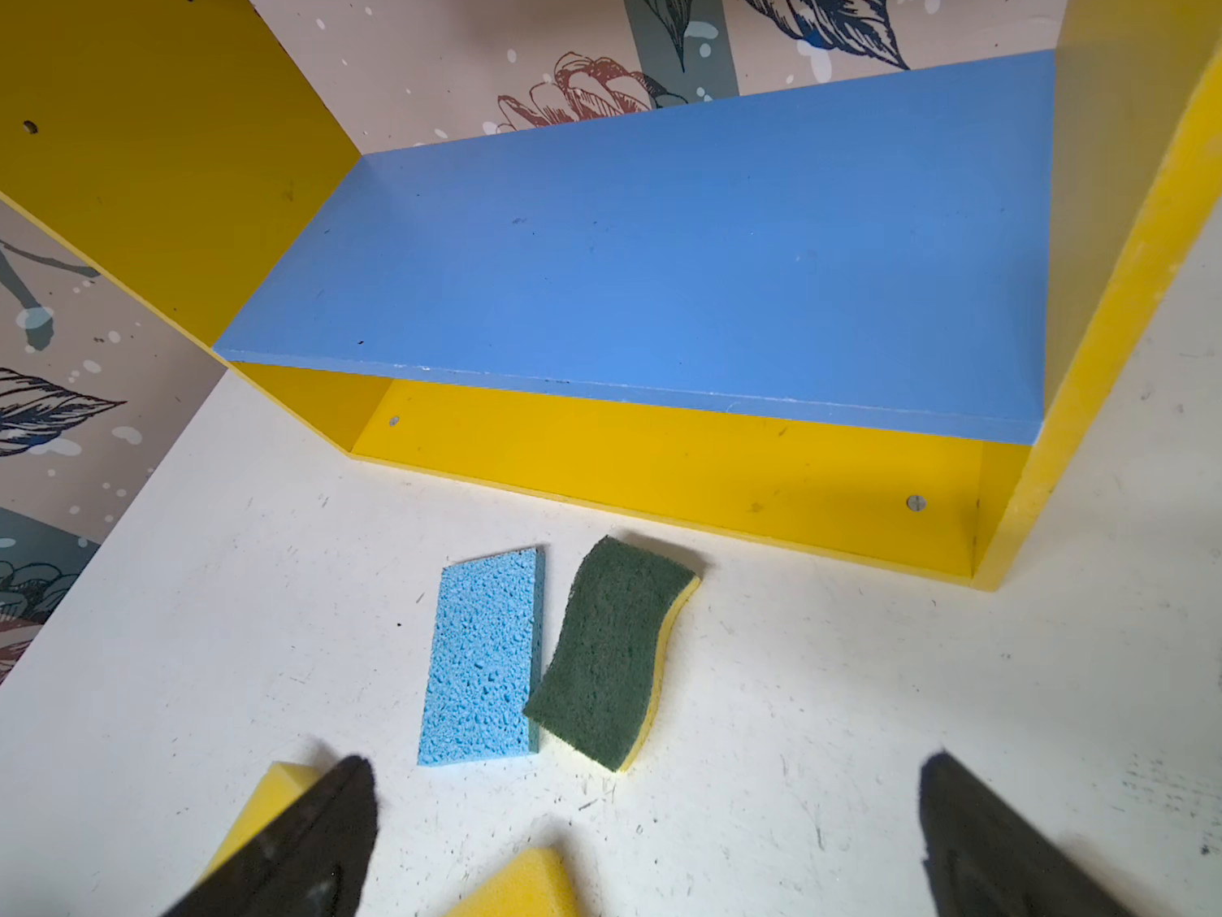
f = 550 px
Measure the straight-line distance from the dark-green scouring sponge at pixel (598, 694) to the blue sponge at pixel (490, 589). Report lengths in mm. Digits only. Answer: 111
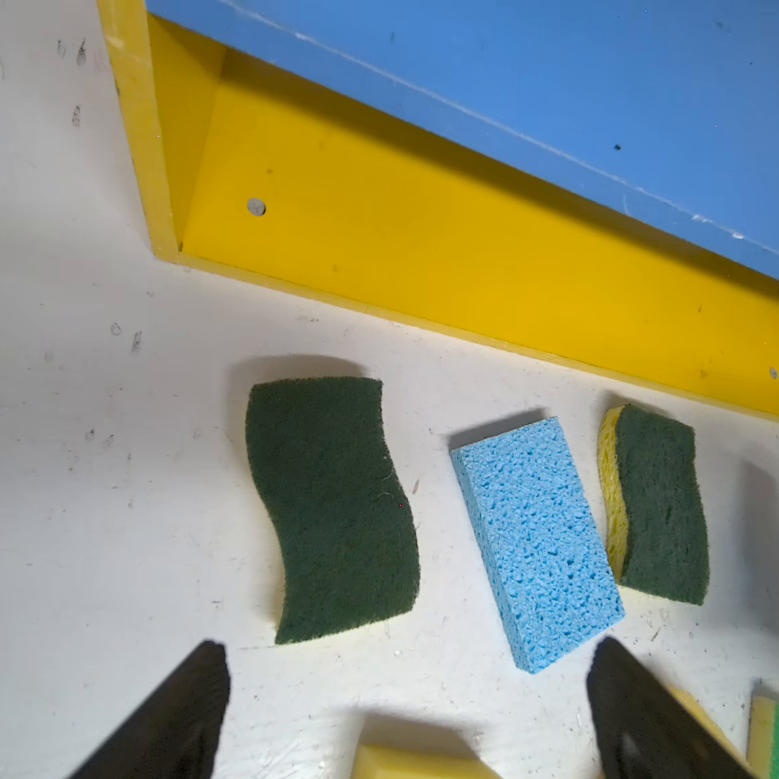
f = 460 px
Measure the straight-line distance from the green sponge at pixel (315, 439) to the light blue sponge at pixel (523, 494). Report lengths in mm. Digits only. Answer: 127
